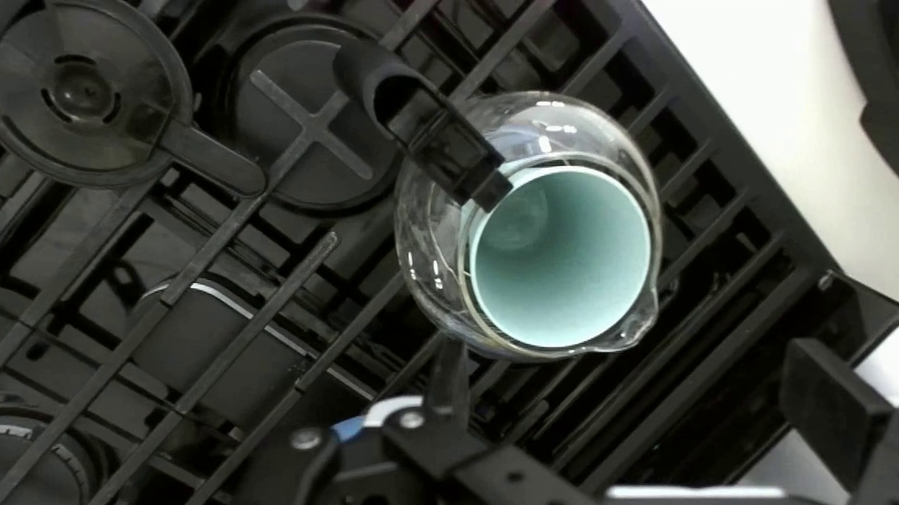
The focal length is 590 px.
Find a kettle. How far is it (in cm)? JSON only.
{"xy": [425, 233], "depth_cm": 31.1}
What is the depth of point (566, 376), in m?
0.495
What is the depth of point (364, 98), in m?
0.247
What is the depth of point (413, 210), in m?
0.321
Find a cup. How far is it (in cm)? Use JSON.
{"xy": [561, 256], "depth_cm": 32.0}
